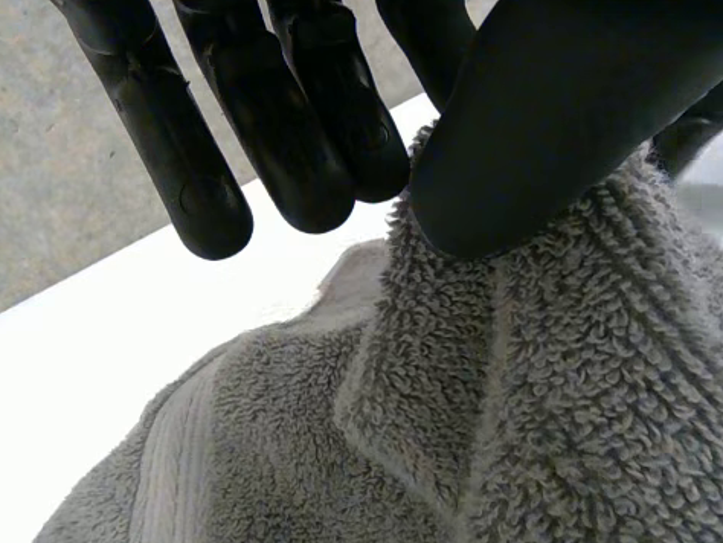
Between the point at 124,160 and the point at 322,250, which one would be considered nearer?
the point at 322,250

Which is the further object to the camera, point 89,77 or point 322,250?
point 89,77

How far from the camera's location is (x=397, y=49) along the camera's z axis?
777 mm

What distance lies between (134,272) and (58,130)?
0.579 ft

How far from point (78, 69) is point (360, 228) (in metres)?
0.358

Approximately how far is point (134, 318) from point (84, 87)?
0.274 metres

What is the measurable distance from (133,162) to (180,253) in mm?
136

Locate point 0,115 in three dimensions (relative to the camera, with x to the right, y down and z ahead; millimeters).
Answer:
(-370, -161, 618)

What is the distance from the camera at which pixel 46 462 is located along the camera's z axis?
0.407m

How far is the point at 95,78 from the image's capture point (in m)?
0.643

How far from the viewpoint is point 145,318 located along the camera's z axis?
1.767 ft

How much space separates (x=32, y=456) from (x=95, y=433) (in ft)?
0.147

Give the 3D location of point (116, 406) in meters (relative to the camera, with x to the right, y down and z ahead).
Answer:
(-0.174, 0.096, 0.438)

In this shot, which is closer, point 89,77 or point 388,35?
point 89,77

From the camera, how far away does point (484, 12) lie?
2.671 feet

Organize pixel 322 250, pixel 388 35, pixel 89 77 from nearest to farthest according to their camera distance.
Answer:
pixel 322 250 < pixel 89 77 < pixel 388 35

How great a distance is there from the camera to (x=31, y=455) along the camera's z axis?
16.56 inches

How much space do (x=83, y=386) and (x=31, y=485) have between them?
9.7 centimetres

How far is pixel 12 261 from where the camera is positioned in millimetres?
664

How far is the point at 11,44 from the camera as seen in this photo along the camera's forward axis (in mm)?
603

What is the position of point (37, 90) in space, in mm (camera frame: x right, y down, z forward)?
(-337, -189, 624)

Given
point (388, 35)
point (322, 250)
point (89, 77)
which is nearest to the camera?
point (322, 250)

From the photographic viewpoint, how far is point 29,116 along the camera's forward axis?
629 mm
